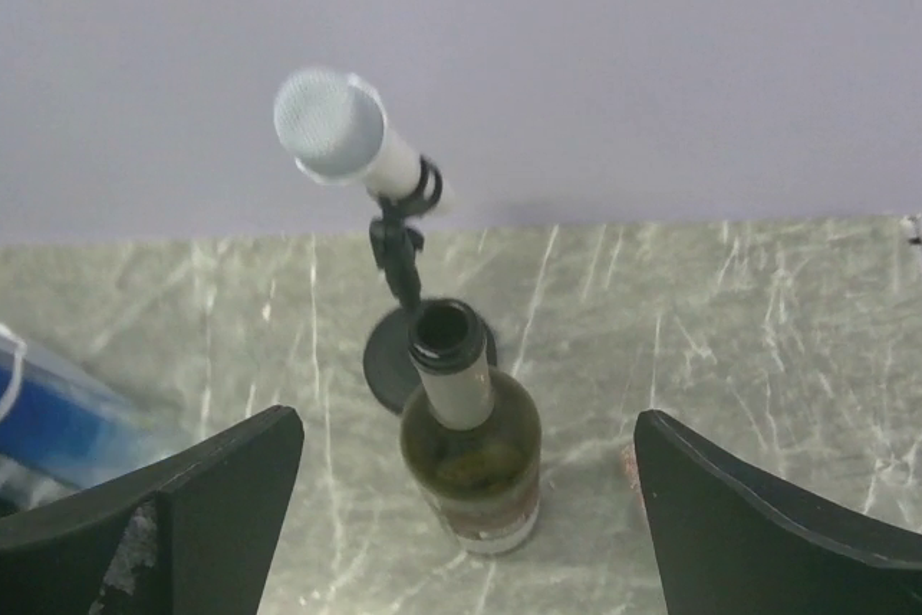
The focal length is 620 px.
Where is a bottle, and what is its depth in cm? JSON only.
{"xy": [468, 423], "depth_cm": 27.8}
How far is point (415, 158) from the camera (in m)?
0.371
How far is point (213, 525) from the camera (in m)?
0.105
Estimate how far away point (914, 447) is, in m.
0.487
